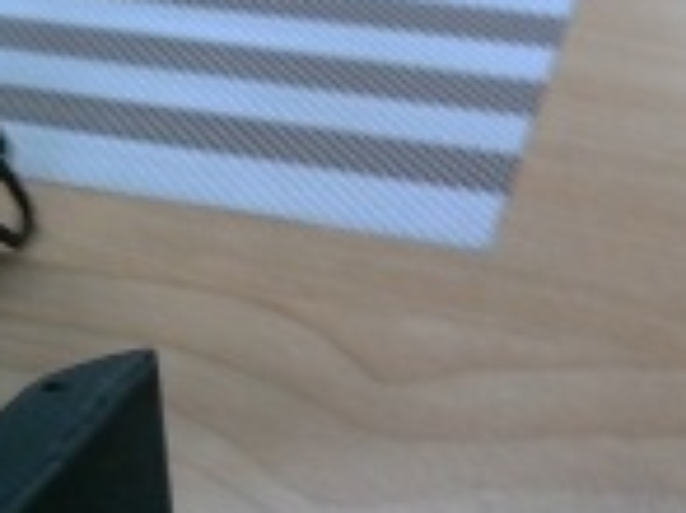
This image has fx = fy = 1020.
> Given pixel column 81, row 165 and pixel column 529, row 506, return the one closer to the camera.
pixel column 529, row 506
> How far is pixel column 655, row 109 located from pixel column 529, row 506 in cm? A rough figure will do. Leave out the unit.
10
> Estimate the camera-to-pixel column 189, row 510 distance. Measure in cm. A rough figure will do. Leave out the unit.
17
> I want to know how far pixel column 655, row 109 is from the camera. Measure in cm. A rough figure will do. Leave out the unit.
21
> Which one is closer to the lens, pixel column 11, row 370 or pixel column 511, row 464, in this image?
pixel column 511, row 464
